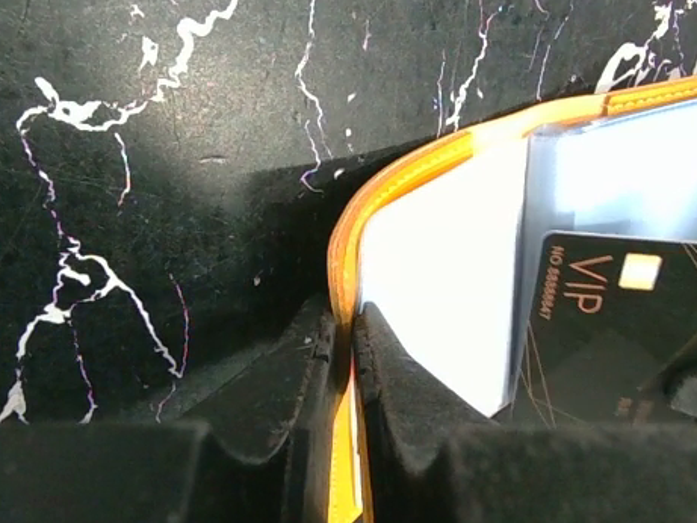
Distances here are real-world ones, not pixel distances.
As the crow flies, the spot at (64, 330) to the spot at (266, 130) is 5 cm.
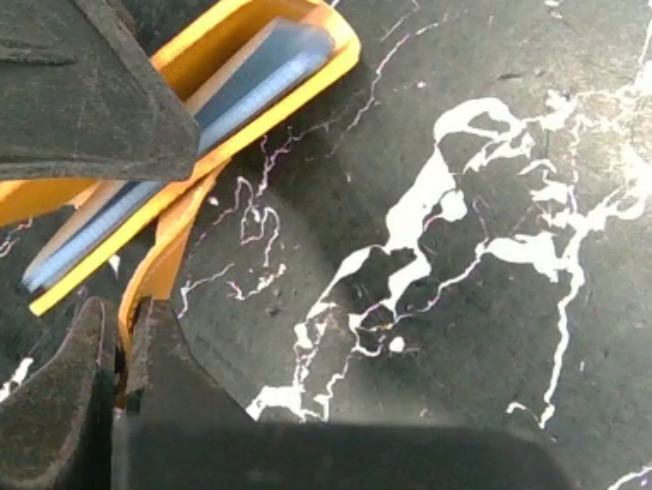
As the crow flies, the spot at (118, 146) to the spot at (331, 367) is 12 cm.
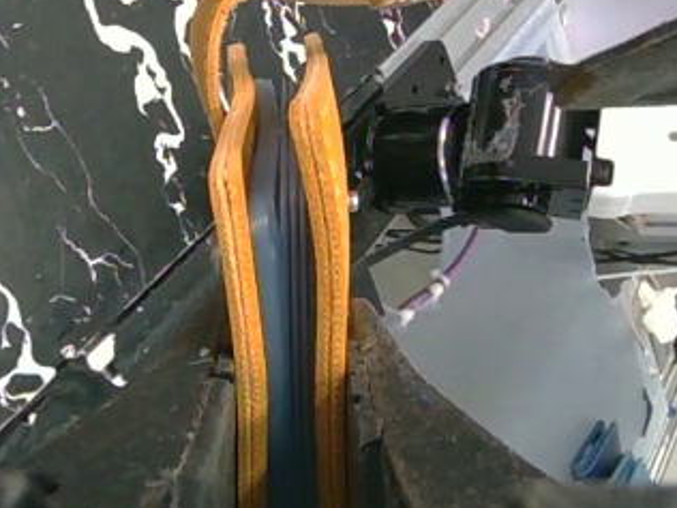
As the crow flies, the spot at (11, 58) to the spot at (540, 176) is 26 cm.
